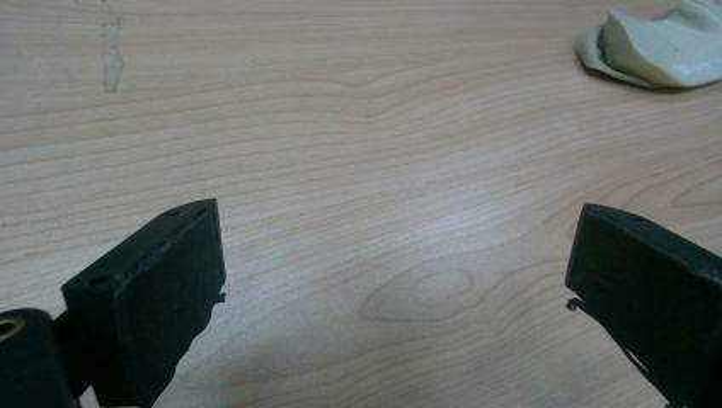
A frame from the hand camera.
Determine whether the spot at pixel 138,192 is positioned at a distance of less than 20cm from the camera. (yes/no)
Yes

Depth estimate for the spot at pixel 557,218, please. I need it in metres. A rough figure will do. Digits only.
0.16

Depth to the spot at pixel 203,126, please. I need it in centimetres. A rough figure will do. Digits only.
17

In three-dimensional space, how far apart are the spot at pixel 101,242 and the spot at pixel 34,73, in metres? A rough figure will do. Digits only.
0.11

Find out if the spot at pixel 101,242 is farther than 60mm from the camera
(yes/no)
Yes

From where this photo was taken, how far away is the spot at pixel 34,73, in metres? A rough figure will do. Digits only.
0.18

